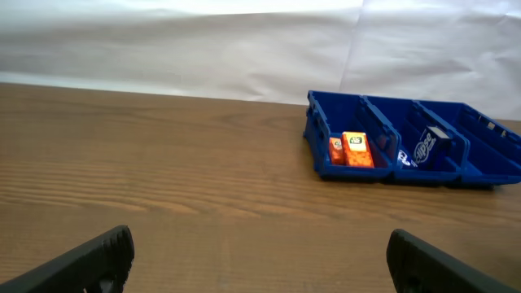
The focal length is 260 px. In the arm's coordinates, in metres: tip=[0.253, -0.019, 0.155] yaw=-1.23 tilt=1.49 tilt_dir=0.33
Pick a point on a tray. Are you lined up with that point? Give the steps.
Tray: at (317, 134)
Going straight down, the gripper lands: below the image
Error right in the image ~ 0.089 m
Error up in the image ~ 0.293 m
Image right, in the arm's axes = (cos(yaw), sin(yaw)) = (cos(-1.23), sin(-1.23)) = (0.334, -0.942)
Image up, in the arm's axes = (-sin(yaw), cos(yaw)) = (0.942, 0.334)
Move = error right * image right + error up * image up = 0.089 * (0.334, -0.942) + 0.293 * (0.942, 0.334) = (0.306, 0.014) m
Target = tip + move = (0.253, -0.019) + (0.306, 0.014) = (0.559, -0.005) m
Distance to move = sqrt(0.306**2 + 0.014**2) = 0.306 m
Lined up (within 0.02 m)? 0.306 >= 0.02, so no
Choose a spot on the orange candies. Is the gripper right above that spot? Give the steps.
Orange candies: at (352, 150)
Going straight down, the gripper lands: below the image
Error right in the image ~ 0.138 m
Error up in the image ~ 0.272 m
Image right, in the arm's axes = (cos(yaw), sin(yaw)) = (cos(-1.23), sin(-1.23)) = (0.334, -0.942)
Image up, in the arm's axes = (-sin(yaw), cos(yaw)) = (0.942, 0.334)
Move = error right * image right + error up * image up = 0.138 * (0.334, -0.942) + 0.272 * (0.942, 0.334) = (0.302, -0.039) m
Target = tip + move = (0.253, -0.019) + (0.302, -0.039) = (0.555, -0.058) m
Distance to move = sqrt(0.302**2 + (-0.039)**2) = 0.305 m
Lined up (within 0.02 m)? 0.305 >= 0.02, so no
